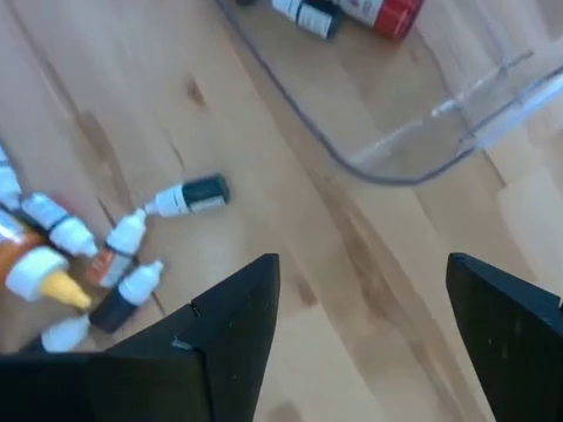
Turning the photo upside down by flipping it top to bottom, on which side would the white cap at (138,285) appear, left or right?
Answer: left
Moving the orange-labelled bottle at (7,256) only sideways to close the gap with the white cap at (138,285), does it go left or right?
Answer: right
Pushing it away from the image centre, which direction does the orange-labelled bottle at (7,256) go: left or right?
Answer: left
